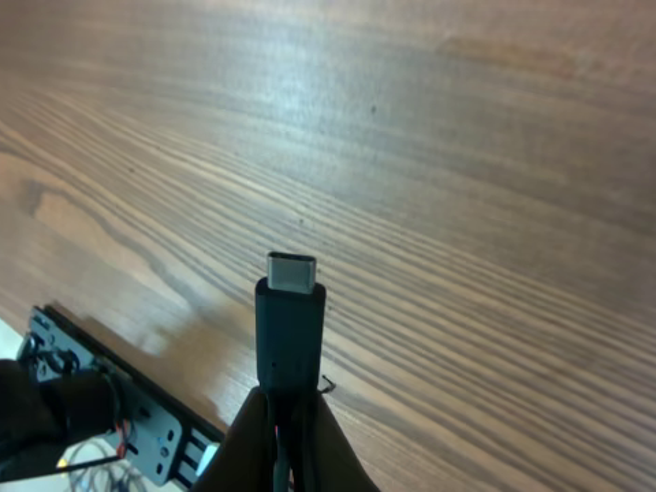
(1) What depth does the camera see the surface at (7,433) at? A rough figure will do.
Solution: ~279 millimeters
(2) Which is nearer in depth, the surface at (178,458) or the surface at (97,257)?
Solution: The surface at (178,458)
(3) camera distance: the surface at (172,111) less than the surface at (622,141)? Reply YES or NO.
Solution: NO
